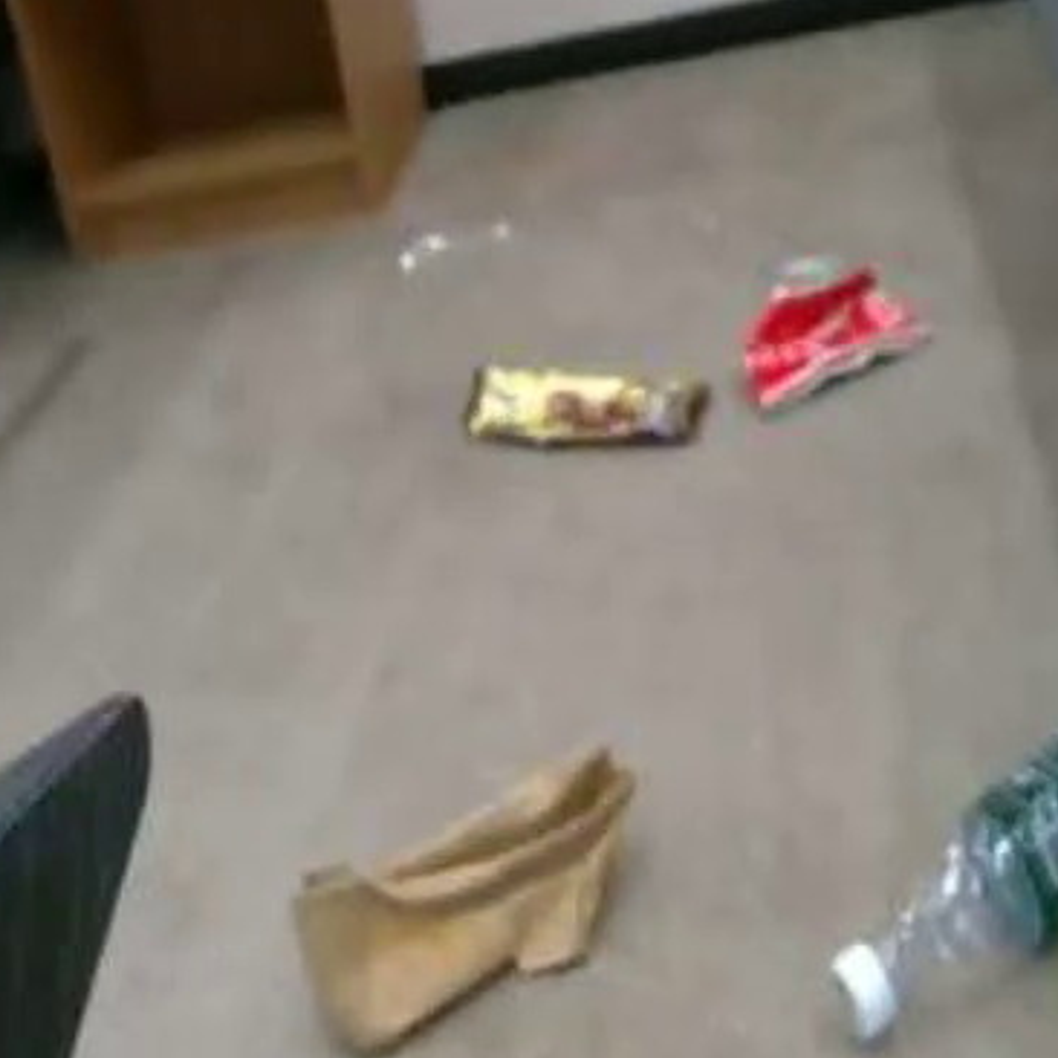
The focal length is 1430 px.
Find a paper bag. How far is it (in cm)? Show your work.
Position in the image: (469, 900)
Opposite edges: (310, 981), (623, 839)
Size in pixels = sqrt((623 - 310)**2 + (981 - 839)**2) = 344 px
True size ~ 17.2 cm
Depth = focal length * true size / size in pixels = 1430 * 17.2 / 344 = 71.5 cm
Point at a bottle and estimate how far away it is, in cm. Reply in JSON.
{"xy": [1007, 874], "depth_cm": 66.9}
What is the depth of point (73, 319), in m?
1.65
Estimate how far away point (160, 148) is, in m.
1.82
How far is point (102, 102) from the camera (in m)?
1.84
